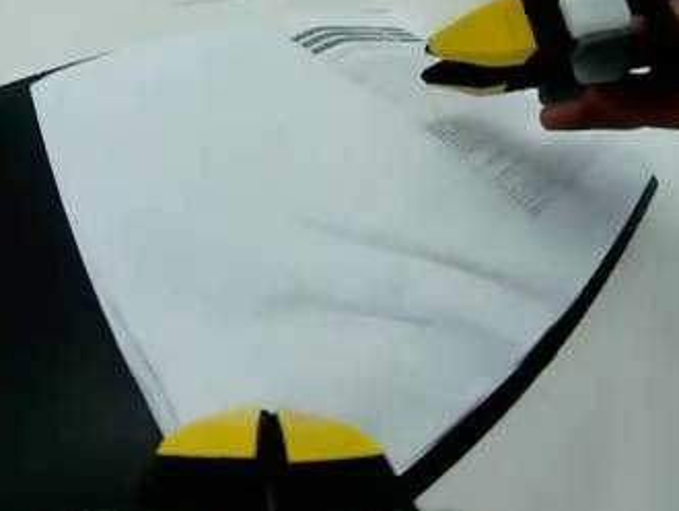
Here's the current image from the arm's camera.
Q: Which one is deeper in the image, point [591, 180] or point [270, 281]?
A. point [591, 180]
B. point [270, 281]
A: A.
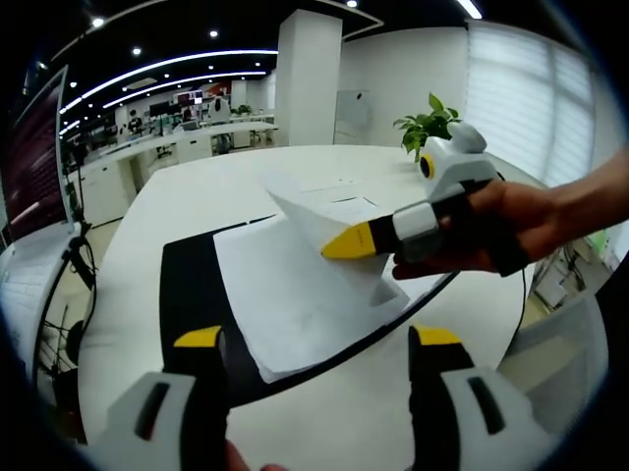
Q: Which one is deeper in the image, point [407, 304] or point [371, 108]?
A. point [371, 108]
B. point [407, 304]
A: A.
